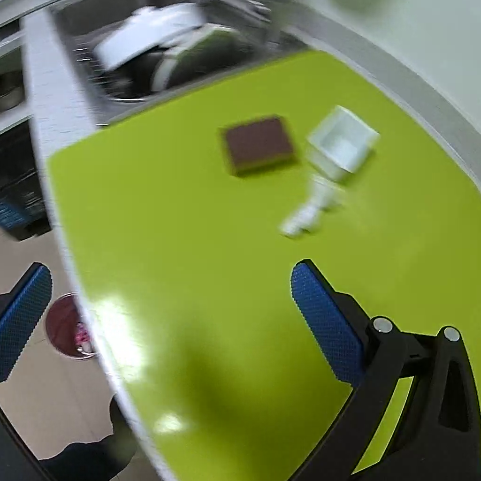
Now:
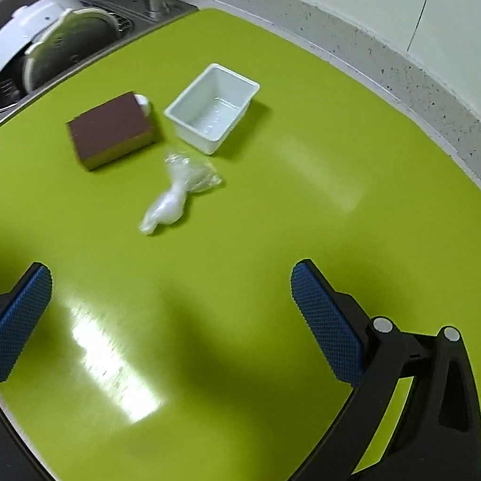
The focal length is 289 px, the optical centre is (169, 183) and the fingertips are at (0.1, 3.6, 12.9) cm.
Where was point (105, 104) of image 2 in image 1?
[256, 119]
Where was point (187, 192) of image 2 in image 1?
[322, 207]
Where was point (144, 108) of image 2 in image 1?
[287, 130]
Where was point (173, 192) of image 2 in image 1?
[314, 205]
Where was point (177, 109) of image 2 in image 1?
[316, 137]
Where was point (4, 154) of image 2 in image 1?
[141, 143]
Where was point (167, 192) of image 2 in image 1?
[306, 204]
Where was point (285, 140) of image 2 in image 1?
[386, 183]
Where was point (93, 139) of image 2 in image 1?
[245, 147]
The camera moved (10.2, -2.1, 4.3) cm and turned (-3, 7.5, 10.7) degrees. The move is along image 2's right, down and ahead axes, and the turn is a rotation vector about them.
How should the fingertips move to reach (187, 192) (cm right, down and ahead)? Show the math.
Same point in image 1: (322, 207)
Lens distortion: too large to triangulate
Estimated depth ≈ 23.3 cm
Right of the camera = (x - centre x) × depth / focal length = (187 - 169) × 23.3 / 289 = 1.5 cm
Down from the camera = (y - centre y) × depth / focal length = (192 - 183) × 23.3 / 289 = 0.7 cm
From the fingertips = (right, down, depth) - fingertips = (1.5, 0.7, 23.3) - (0.1, 3.6, 12.9) = (1.4, -2.9, 10.4) cm
If I closed now, would that point be between the fingertips? no
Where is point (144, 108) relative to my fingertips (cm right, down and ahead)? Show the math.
Same point in image 1: (287, 130)
Lens distortion: too large to triangulate
Estimated depth ≈ 27.5 cm
Right of the camera ≈ -2.5 cm
Down from the camera ≈ -7.3 cm
From the fingertips = (right, down, depth) - fingertips = (-2.5, -7.3, 27.5) - (0.1, 3.6, 12.9) = (-2.6, -10.9, 14.6) cm
If I closed now, would that point be between the fingertips? no
